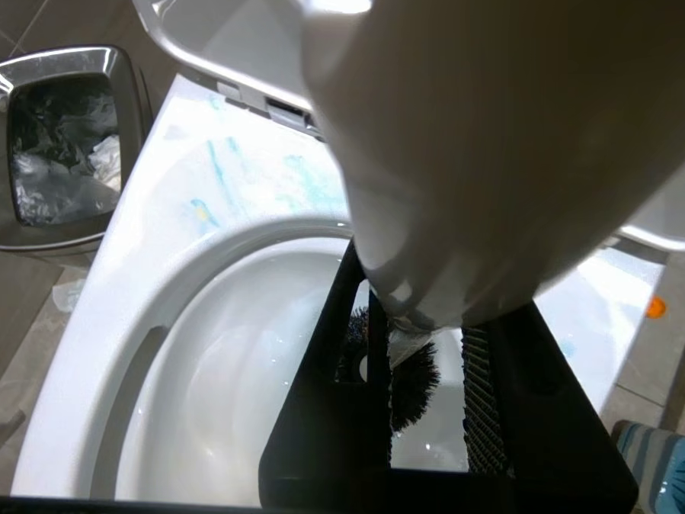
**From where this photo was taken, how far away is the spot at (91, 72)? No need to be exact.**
574 mm from the camera.

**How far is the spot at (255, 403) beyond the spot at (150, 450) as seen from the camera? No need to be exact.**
That's about 72 mm.

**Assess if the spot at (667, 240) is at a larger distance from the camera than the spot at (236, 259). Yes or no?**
No

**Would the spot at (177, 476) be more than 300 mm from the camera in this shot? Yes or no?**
Yes

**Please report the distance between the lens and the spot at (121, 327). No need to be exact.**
Around 381 mm.

